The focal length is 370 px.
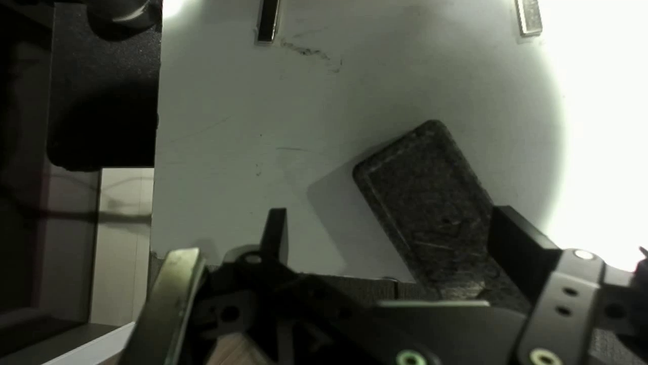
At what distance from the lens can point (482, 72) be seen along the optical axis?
19.9 cm

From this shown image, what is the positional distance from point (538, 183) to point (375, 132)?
0.088 metres

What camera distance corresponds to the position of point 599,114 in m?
0.189

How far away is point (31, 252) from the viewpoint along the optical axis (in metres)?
1.299

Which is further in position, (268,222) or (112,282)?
(112,282)

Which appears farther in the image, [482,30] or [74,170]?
[74,170]

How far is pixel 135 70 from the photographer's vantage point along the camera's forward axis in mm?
290

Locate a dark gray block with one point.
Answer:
[425, 203]

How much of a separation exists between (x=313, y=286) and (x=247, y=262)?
0.027m

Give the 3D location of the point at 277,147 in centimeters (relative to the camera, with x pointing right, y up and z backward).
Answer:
(-2.7, 2.0, -21.8)

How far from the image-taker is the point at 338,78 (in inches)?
8.40

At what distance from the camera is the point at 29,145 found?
1.297 meters

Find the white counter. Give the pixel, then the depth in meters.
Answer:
(218,182), 0.223 meters

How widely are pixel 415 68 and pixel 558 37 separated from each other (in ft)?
0.242

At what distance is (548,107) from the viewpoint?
193 millimetres

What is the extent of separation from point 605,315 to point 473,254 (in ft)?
0.199

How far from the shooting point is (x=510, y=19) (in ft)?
0.651

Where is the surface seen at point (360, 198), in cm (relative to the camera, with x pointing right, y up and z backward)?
(2.0, -0.9, -20.7)

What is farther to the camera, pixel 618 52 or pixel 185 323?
pixel 618 52
